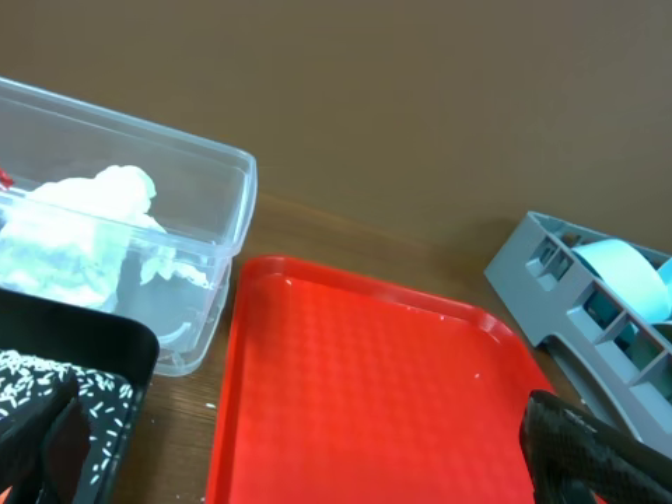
the spot at column 513, row 135 range from camera (cm) = 57.8
measured depth of the spot at column 420, row 181 (cm) = 60.2
less depth (the spot at column 336, row 465 vs the spot at column 294, row 115) = spot at column 336, row 465
closer to camera (the spot at column 14, row 129 vs the spot at column 615, row 153) = spot at column 14, row 129
the spot at column 601, row 151 depth value (cm) = 59.7
line length the spot at column 294, row 115 to the spot at column 601, row 151 (cm) = 39.1
